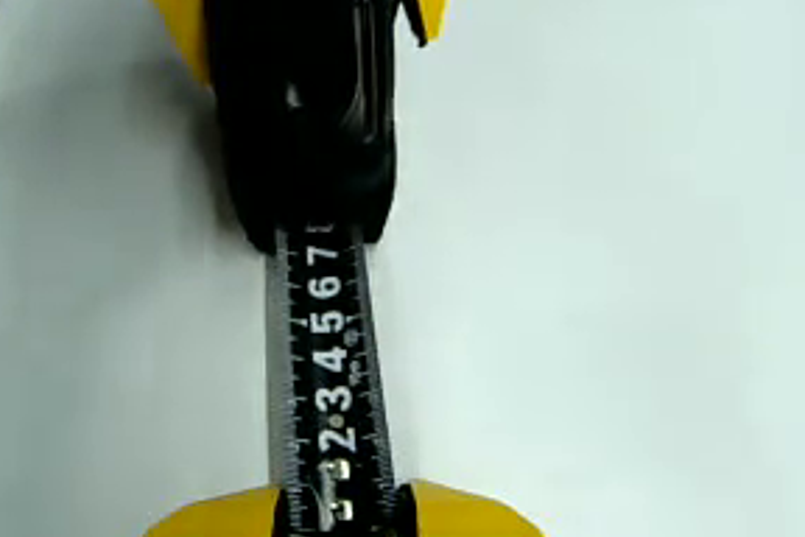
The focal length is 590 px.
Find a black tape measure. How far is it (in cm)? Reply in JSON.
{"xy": [334, 474], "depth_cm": 11.5}
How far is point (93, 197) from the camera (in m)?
0.175
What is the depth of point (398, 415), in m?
0.133
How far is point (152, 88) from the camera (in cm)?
20.7
